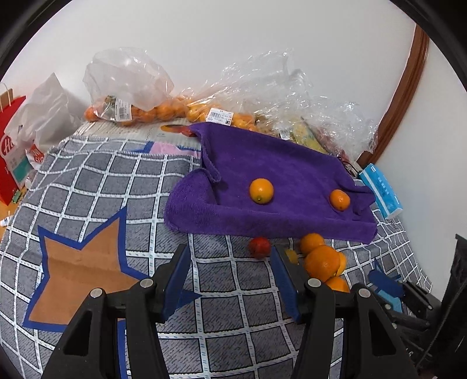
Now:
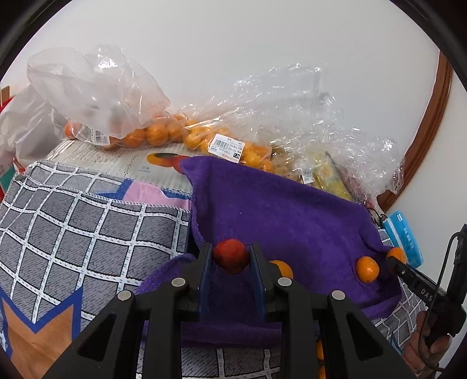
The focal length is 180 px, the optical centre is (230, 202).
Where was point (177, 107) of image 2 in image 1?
[178, 91]
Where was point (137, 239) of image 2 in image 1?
[165, 173]
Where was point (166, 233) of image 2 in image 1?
[185, 168]
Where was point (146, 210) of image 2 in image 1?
[168, 158]
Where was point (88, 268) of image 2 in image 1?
[130, 194]
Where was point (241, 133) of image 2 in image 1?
[229, 106]
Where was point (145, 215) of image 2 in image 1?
[168, 160]
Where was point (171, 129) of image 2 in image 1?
[175, 107]
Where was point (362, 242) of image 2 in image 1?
[336, 184]
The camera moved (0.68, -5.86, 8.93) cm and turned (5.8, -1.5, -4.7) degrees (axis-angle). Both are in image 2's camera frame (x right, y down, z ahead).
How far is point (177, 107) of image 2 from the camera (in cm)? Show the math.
Match in image 1: (178, 91)
Lens distortion: too large to triangulate
Depth by eye ≈ 31.7 cm
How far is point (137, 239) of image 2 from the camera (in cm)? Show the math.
Match in image 1: (165, 173)
Lens distortion: too large to triangulate
Depth by eye ≈ 15.2 cm
